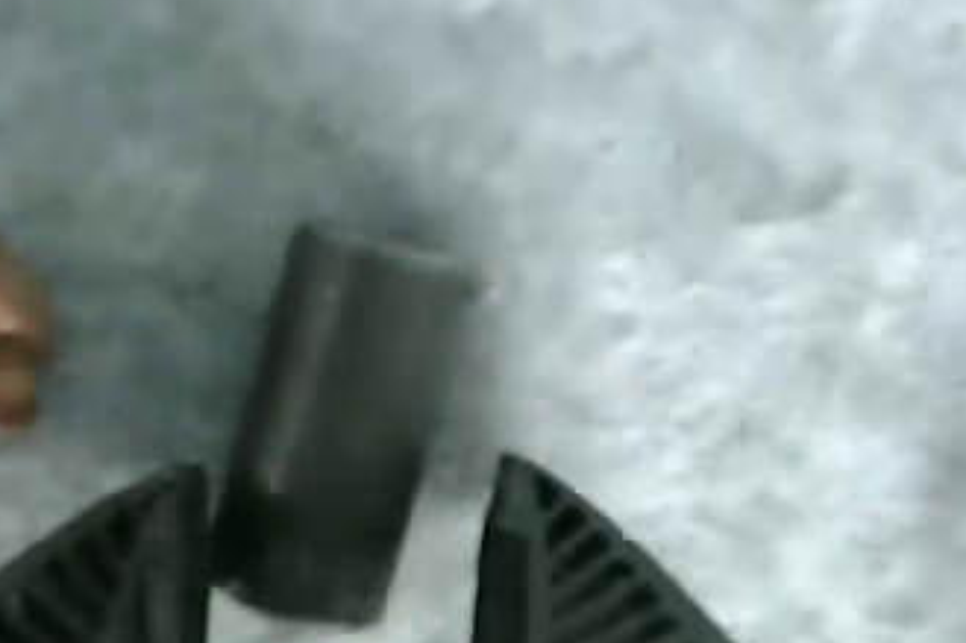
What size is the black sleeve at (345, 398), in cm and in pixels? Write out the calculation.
Physical size ≈ 3.5 cm
Edge pixels: (283, 618), (390, 242)
Apparent size = √((390 - 283)² + (618 - 242)²) = 391 px
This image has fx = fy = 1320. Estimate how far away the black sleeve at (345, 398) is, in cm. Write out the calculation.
Depth = focal length × physical size / apparent size = 1320 × 3.5 / 391 = 11.8 cm
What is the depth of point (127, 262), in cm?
12.9
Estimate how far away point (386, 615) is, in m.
0.13
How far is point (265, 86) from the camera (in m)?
0.13
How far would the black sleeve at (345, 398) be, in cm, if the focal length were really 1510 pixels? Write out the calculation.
Depth = focal length × physical size / apparent size = 1510 × 3.5 / 391 = 13.5 cm
